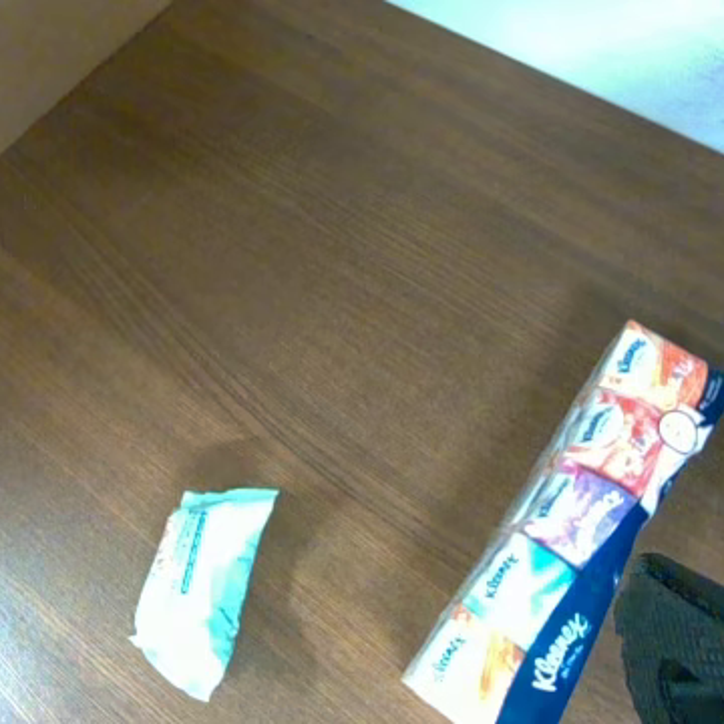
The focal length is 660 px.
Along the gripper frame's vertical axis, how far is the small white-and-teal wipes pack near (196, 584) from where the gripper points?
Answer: The up/down offset of the small white-and-teal wipes pack near (196, 584) from the tool axis, in the gripper's frame, is 216 millimetres down.
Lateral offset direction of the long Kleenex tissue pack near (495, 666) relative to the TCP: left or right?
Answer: I'm going with right.
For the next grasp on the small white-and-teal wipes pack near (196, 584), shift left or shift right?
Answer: It's left for the small white-and-teal wipes pack near (196, 584).
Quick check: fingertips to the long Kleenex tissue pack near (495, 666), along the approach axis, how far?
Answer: About 170 millimetres, forward only.
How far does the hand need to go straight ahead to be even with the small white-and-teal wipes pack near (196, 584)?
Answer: 220 millimetres ahead.
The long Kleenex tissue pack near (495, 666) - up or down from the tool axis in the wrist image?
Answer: Down, in its own frame.
